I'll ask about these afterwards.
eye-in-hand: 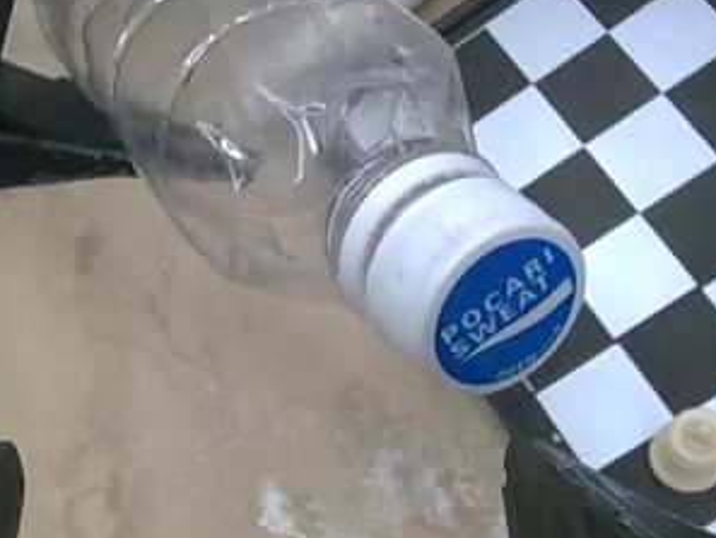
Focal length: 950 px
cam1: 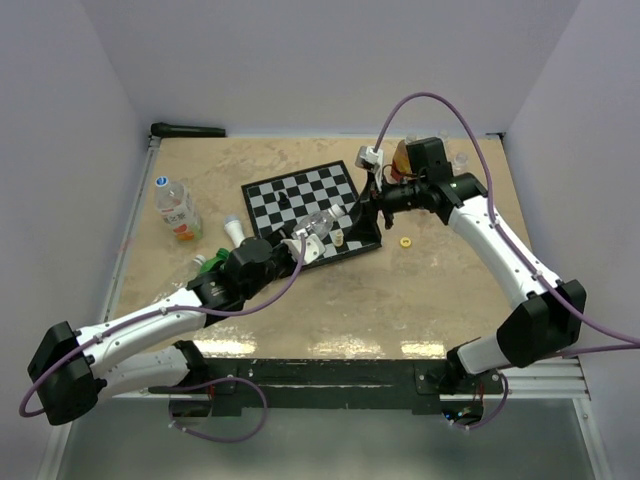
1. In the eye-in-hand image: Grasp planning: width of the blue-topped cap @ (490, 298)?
~36 mm.
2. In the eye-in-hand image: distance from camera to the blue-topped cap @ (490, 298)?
~131 mm.
